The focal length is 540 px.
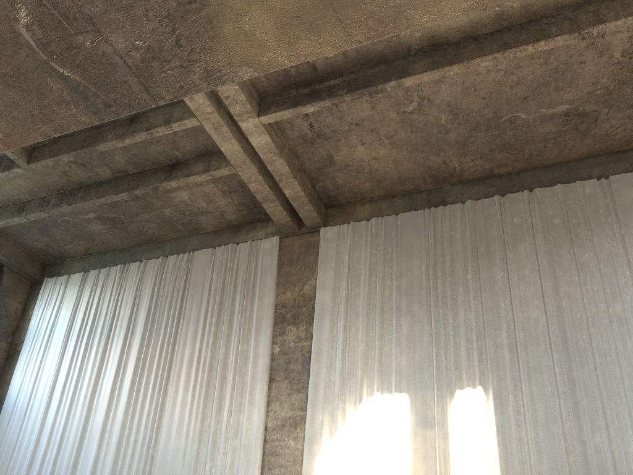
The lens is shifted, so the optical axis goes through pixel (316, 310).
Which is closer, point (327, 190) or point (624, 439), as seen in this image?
point (624, 439)

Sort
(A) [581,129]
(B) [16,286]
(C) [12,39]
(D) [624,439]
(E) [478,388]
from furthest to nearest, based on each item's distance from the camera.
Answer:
(B) [16,286] → (A) [581,129] → (E) [478,388] → (D) [624,439] → (C) [12,39]

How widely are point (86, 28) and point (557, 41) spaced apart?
7.79m

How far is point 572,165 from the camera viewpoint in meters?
11.4

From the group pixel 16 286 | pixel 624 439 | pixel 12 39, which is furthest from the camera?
pixel 16 286

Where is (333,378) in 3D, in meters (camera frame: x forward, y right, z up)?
(11.17, 0.35, -1.39)

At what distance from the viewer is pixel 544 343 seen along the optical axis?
982 centimetres

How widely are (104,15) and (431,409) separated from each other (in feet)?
28.0

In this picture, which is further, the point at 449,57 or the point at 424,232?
the point at 424,232

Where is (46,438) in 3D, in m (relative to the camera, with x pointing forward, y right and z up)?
(13.18, -6.55, -3.10)

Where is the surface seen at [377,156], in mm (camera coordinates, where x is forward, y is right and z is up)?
(11691, 1310, 3330)

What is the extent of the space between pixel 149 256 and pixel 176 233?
105cm

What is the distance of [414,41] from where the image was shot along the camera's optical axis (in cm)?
922

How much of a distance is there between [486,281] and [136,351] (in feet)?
27.4

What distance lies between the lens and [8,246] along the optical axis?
50.7 ft

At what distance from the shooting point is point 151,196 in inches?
527

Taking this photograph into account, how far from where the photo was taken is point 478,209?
11.6 m

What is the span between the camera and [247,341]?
12.3 metres

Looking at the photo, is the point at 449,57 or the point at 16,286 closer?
the point at 449,57

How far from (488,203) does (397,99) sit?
9.90 feet

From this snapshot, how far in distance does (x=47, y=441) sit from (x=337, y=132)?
32.6 ft

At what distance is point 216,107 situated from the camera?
10164mm

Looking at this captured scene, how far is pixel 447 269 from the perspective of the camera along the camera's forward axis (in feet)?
36.8
